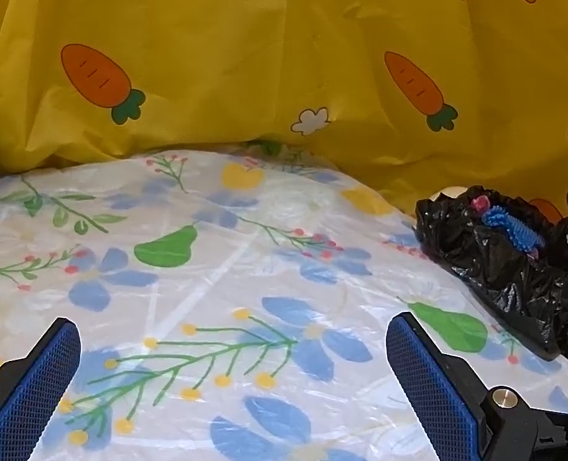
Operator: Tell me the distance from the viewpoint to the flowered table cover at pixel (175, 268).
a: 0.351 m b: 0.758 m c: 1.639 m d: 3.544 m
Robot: a
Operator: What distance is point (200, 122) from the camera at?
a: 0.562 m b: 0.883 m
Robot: a
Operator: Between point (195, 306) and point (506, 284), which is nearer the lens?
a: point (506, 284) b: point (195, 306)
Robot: b
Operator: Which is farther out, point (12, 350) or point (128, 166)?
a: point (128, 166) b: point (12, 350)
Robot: a
